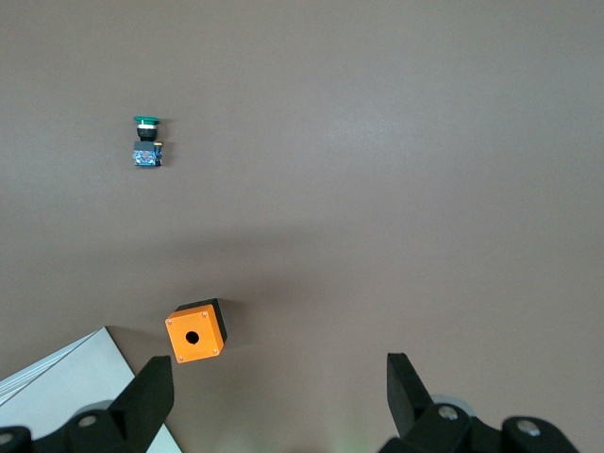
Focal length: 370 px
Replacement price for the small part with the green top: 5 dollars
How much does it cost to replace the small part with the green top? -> It costs 5 dollars to replace.
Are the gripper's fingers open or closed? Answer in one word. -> Open
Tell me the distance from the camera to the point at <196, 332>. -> 0.585 meters.
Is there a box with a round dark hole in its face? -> Yes, there is.
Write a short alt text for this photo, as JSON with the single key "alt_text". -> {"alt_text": "An orange and black box and a small green-topped part on a plain grey surface, with black gripper fingers at the bottom edge"}
